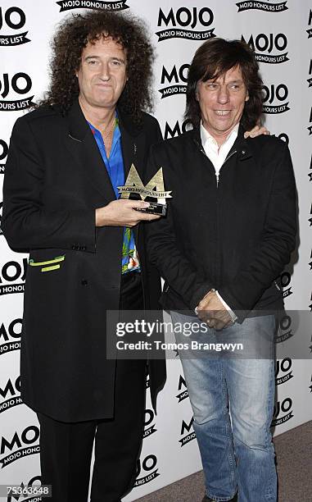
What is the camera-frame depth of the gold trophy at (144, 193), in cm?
186.0
